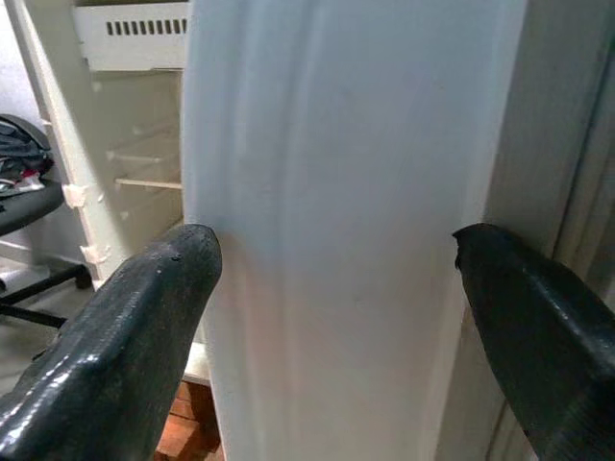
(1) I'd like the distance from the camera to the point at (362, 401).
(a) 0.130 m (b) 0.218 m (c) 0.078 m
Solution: a
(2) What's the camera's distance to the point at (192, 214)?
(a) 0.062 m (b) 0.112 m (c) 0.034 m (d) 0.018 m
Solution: b
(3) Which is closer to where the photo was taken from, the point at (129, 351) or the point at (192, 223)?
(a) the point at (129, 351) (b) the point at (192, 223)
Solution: a
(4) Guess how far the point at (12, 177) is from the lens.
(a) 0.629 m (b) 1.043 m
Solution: b
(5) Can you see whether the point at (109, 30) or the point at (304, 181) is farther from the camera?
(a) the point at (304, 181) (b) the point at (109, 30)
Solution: b
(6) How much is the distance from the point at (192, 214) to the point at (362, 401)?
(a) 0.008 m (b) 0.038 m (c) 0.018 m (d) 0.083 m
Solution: d
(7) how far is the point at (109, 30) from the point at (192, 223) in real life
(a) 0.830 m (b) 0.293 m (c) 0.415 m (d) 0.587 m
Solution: d
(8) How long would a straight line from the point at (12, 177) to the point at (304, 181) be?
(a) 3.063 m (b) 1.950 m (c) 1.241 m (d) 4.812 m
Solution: c
